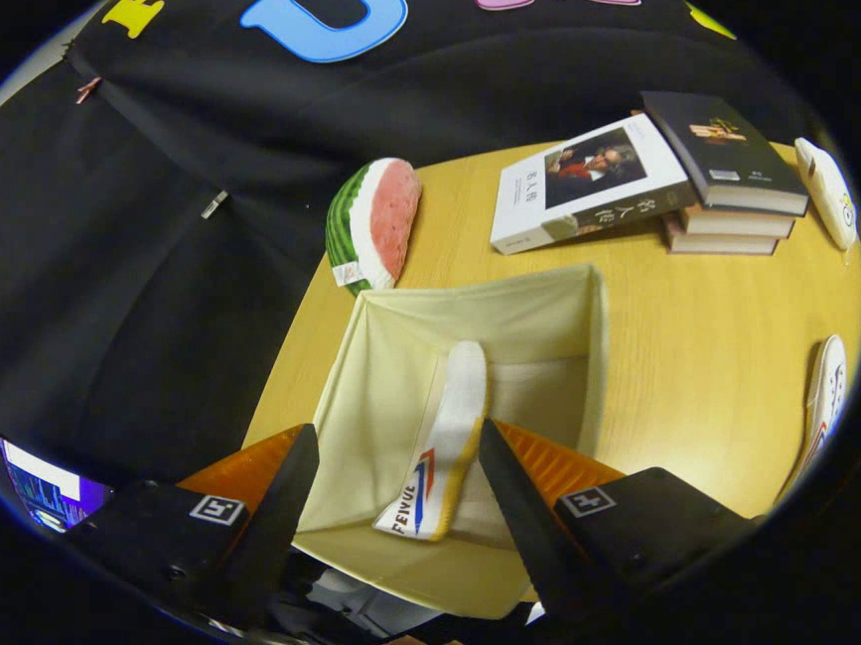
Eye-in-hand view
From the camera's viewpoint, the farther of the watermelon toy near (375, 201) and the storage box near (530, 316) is the watermelon toy.
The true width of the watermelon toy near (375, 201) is 14.0 centimeters.
